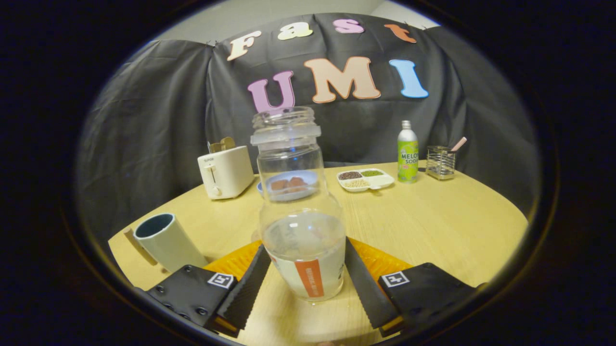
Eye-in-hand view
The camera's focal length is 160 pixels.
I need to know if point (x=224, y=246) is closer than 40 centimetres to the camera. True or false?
true

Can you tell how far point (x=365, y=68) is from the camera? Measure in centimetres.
57.9 centimetres

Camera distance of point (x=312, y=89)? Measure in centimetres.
68.0 centimetres

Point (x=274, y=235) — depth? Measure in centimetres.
8.8 centimetres

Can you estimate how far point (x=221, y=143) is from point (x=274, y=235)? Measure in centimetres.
50.9 centimetres

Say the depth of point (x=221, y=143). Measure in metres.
0.469 metres

